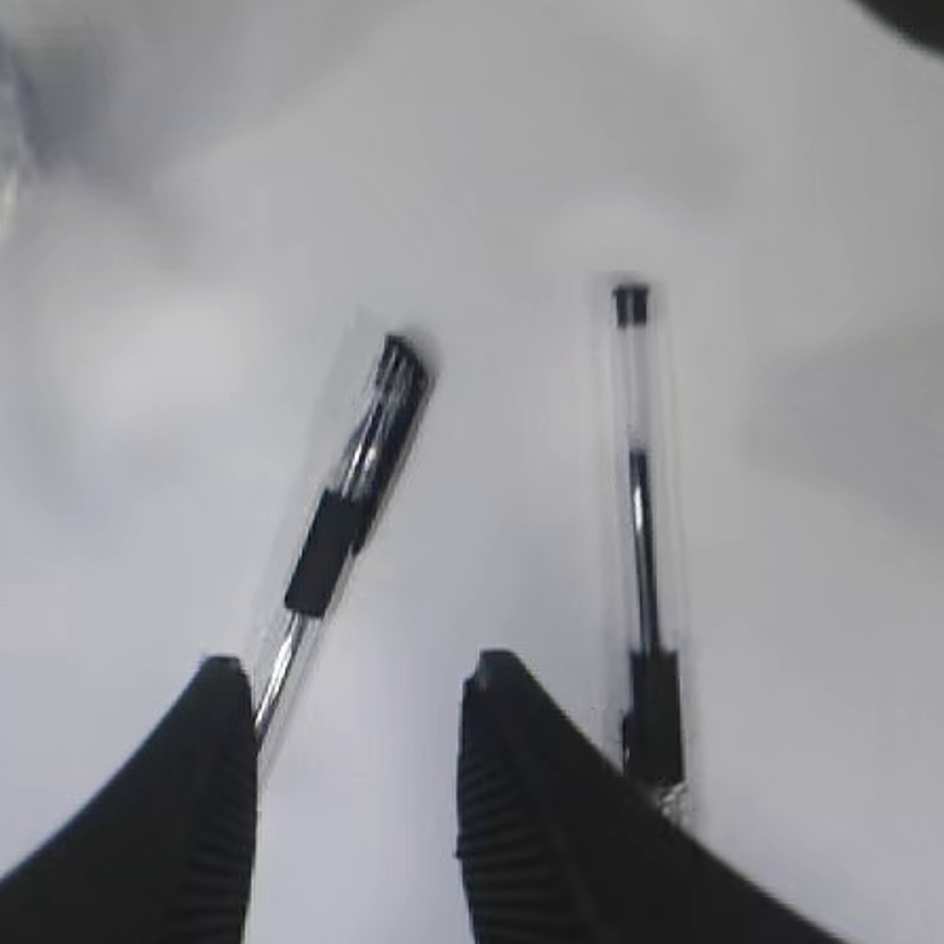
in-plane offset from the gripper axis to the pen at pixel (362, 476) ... 0.2 inches right / 1.0 inches down.
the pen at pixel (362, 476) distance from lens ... 9.1 inches.
